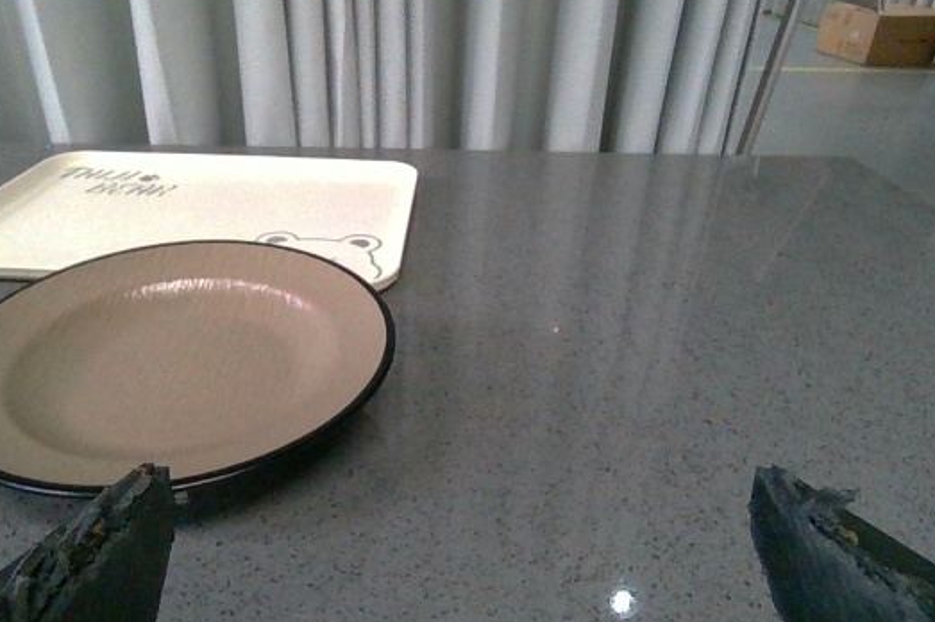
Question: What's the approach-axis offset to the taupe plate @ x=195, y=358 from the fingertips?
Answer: 25.3 cm

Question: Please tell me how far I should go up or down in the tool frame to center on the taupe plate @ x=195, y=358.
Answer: down 14.1 cm

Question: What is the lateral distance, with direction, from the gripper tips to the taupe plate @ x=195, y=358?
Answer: left 11.5 cm

